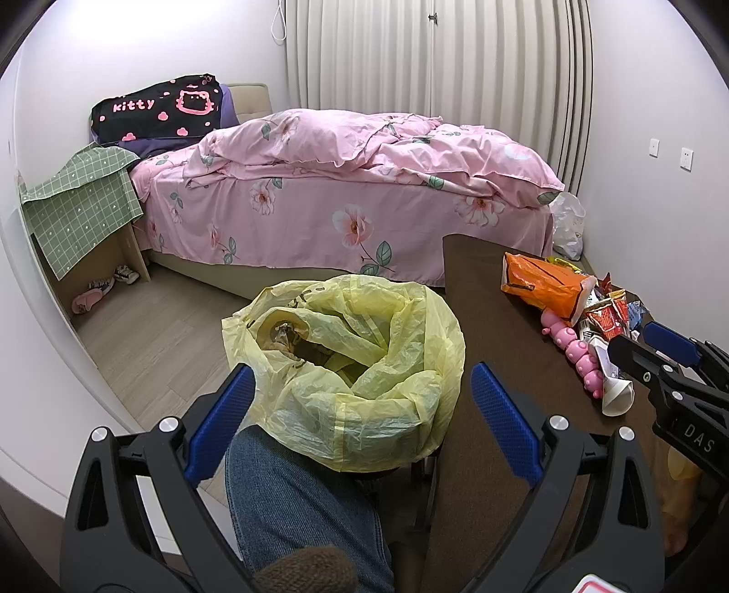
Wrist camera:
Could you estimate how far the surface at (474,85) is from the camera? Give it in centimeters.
Roughly 163.0 centimetres
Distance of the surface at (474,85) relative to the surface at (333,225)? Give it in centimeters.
Roughly 196.0 centimetres
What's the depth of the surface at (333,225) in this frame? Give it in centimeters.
Roughly 72.9 centimetres
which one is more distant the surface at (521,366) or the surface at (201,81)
The surface at (201,81)
